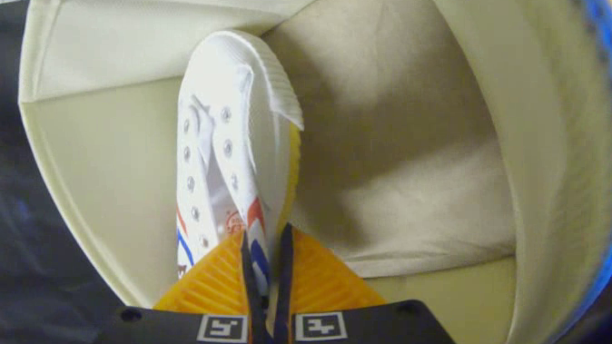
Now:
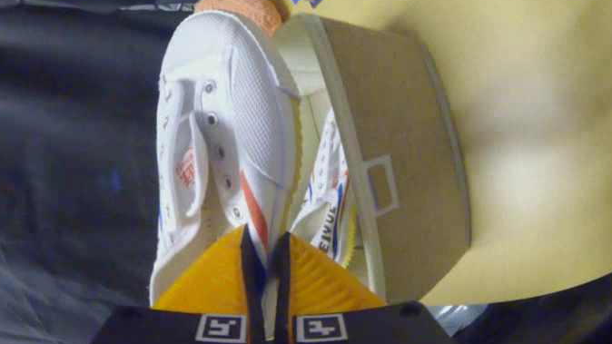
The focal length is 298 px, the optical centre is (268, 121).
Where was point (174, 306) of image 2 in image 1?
on the gripper
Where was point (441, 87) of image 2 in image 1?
[440, 13]
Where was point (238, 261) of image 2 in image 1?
on the gripper
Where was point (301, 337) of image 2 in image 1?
on the gripper
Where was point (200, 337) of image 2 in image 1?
on the gripper
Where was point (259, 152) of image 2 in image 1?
moved
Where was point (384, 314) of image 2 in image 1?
on the gripper
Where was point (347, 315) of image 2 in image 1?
on the gripper
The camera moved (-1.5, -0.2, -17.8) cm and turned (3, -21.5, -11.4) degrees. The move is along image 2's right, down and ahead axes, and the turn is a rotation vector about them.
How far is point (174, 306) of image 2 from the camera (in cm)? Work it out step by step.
Match in image 1: it moves with the camera, so can't triangulate
Depth by eye ≈ 7.5 cm
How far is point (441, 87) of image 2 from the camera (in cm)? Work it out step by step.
Match in image 1: (440, 13)
Lens distortion: too large to triangulate
Depth by eye ≈ 28.5 cm
